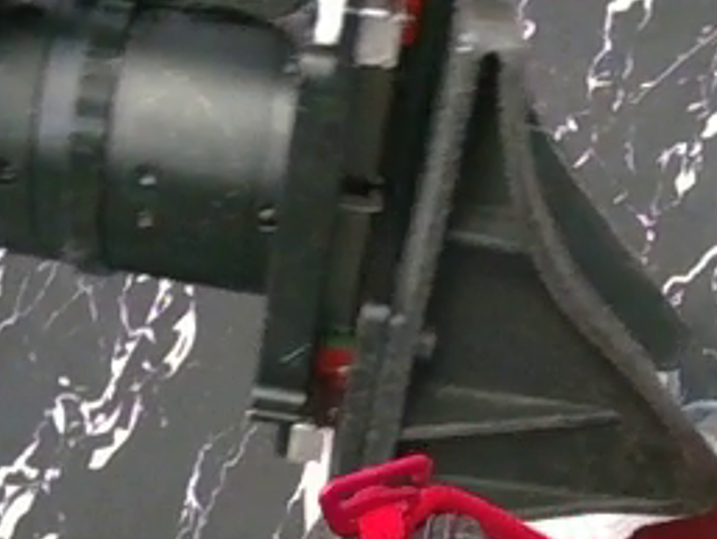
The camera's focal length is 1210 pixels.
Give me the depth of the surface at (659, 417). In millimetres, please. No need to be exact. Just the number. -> 235
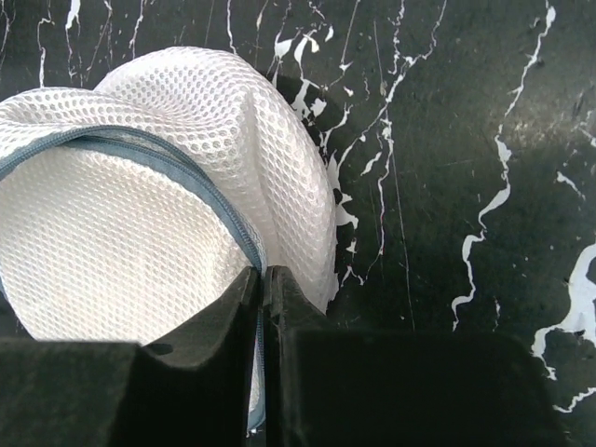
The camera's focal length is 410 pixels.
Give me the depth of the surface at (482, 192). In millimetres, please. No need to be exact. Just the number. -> 150
